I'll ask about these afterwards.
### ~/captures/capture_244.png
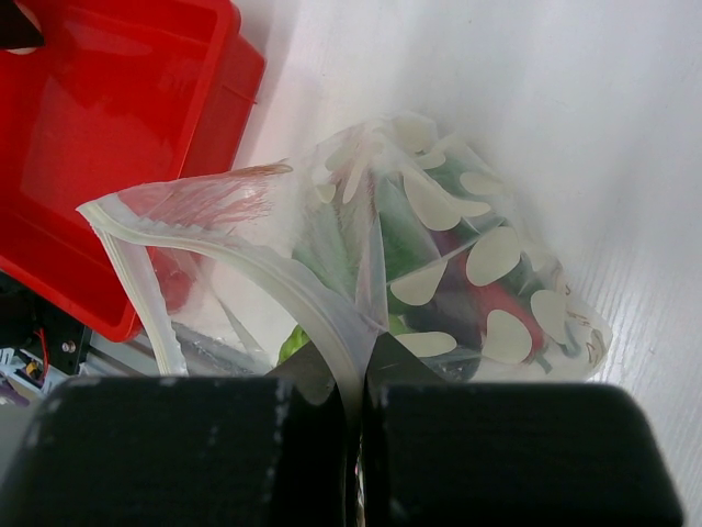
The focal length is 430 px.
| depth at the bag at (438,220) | 27.2 centimeters |
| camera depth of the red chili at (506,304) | 27.0 centimeters |
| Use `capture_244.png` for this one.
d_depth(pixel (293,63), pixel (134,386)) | 30.7 centimeters |
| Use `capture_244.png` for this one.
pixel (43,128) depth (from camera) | 45.2 centimeters |
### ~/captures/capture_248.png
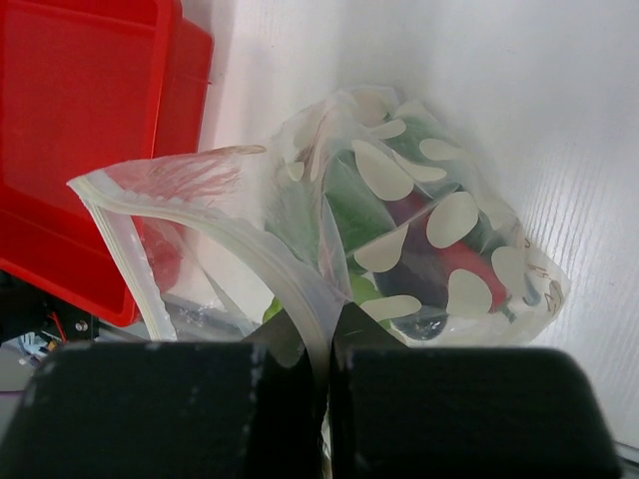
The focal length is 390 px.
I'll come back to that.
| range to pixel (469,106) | 27.1 centimeters |
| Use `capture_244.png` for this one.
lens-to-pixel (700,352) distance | 25.4 centimeters |
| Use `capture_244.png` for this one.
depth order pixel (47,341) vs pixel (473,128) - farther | Pixel (47,341) |
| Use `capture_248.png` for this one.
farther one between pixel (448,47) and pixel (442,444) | Pixel (448,47) |
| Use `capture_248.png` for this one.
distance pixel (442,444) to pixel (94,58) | 48.2 centimeters |
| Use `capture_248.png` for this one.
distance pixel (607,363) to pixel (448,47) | 24.9 centimeters |
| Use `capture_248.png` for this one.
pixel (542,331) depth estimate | 28.2 centimeters |
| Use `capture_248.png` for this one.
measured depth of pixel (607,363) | 26.9 centimeters |
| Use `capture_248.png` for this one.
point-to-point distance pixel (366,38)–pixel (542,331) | 25.0 centimeters |
